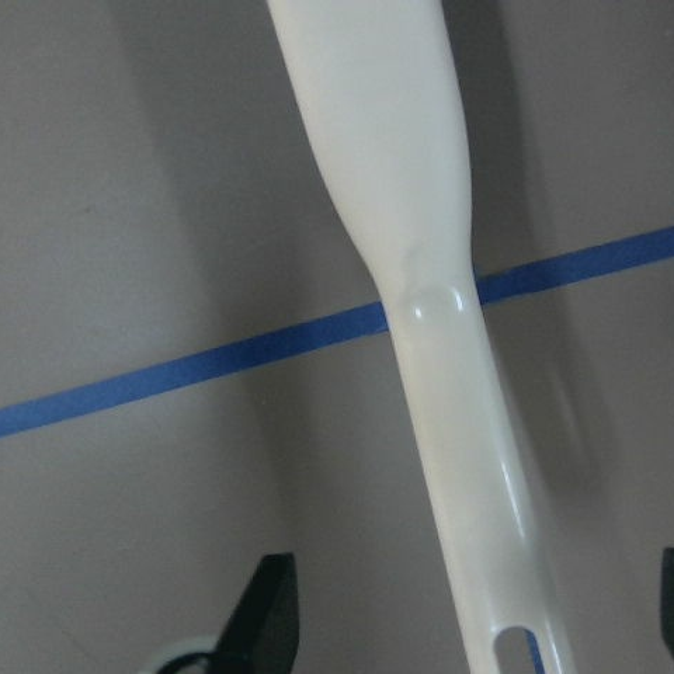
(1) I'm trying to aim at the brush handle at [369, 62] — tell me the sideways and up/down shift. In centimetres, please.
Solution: left by 2.6 / up by 12.7
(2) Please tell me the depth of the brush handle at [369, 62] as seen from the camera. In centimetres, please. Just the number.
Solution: 16.6
